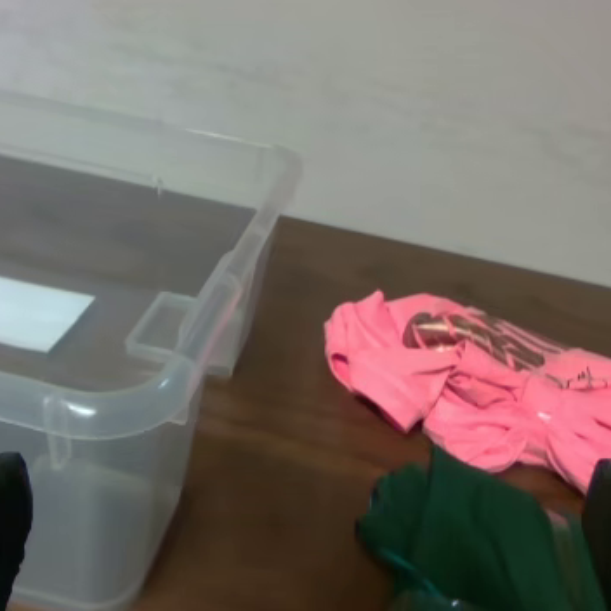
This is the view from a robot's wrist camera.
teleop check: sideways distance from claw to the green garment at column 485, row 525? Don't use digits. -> Right: seventy-seven millimetres.
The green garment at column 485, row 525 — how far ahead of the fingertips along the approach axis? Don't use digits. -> One hundred seven millimetres.
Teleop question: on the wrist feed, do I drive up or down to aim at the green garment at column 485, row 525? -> Down.
